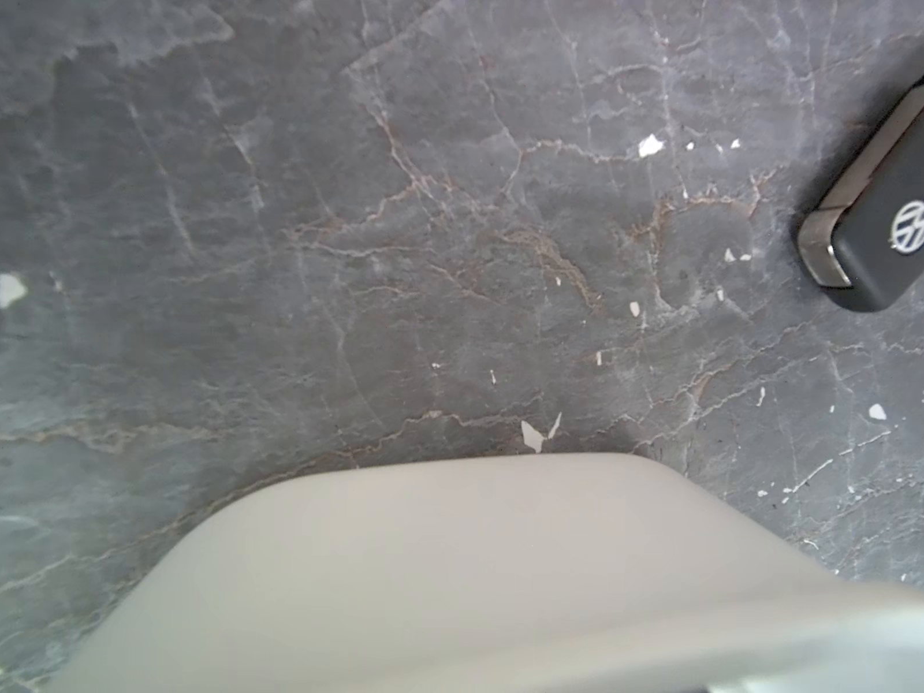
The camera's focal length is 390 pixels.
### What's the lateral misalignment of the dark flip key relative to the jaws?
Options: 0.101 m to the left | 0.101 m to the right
0.101 m to the right

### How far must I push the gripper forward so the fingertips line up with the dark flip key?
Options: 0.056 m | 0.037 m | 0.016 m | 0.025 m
0.037 m

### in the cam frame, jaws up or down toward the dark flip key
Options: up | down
up

